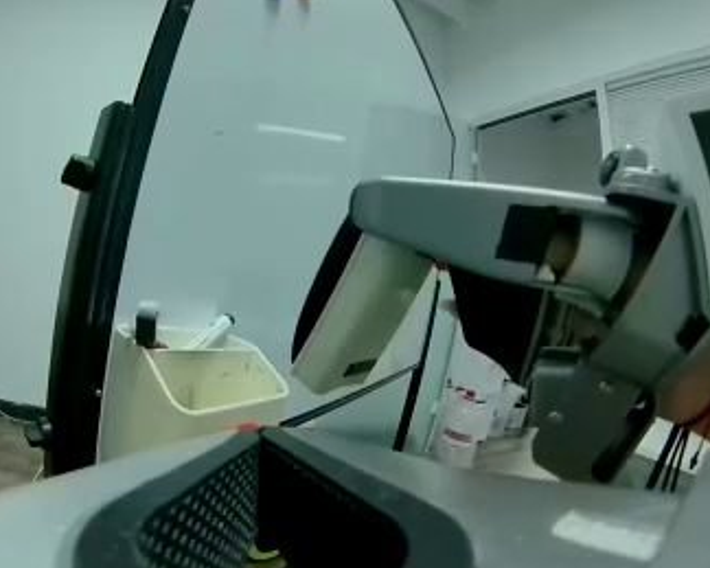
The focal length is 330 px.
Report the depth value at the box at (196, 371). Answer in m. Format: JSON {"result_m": 0.228}
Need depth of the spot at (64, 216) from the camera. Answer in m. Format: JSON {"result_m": 1.168}
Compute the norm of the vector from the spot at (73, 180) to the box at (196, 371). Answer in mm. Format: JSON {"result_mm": 170}
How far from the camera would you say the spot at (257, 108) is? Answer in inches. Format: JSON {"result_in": 12.2}
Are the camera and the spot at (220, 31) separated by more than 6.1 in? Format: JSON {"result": true}
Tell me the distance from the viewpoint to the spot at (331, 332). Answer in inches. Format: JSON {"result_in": 6.4}
